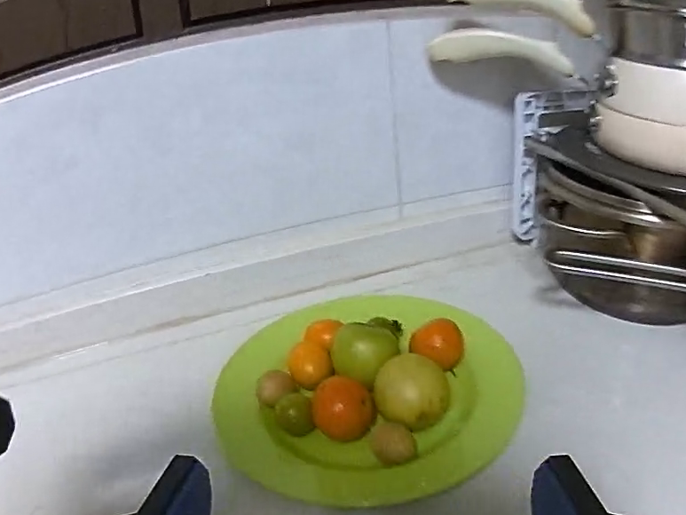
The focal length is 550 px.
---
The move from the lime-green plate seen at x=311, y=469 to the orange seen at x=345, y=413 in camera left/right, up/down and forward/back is 21 millimetres to the right, 34 millimetres up and 13 millimetres forward.
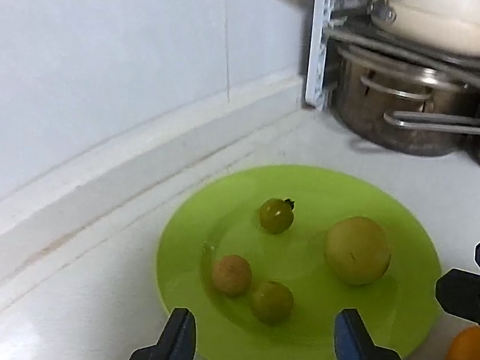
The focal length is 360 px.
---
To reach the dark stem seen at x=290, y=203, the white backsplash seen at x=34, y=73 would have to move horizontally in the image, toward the right.
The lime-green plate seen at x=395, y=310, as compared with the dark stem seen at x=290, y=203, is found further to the right in the image.
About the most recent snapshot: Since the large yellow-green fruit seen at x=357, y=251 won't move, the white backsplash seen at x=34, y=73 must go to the right in the image to meet it.
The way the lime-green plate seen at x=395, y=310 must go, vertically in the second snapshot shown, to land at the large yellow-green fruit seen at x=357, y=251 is up.
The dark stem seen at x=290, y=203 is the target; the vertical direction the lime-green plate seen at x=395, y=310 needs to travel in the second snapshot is up.
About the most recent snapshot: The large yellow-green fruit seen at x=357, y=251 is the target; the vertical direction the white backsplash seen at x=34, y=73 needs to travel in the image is down.
